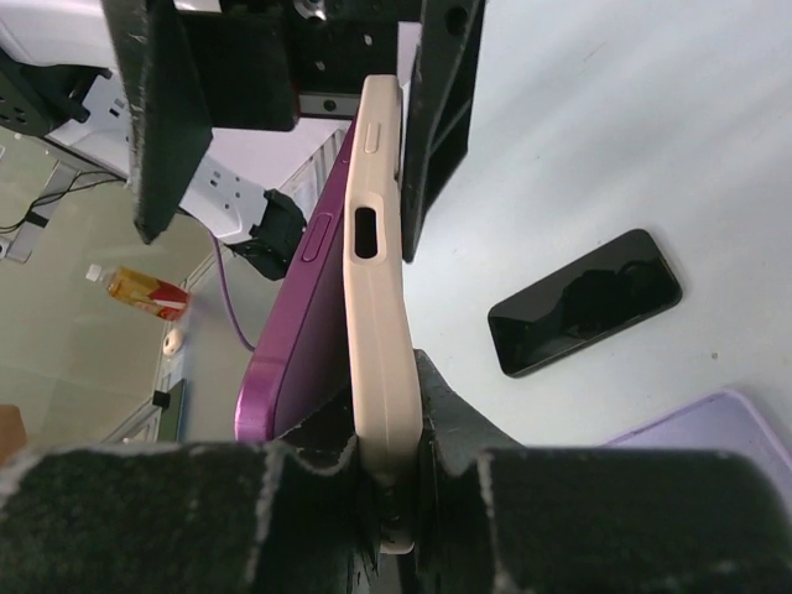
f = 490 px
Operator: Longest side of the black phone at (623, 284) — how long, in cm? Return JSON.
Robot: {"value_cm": 14.5}
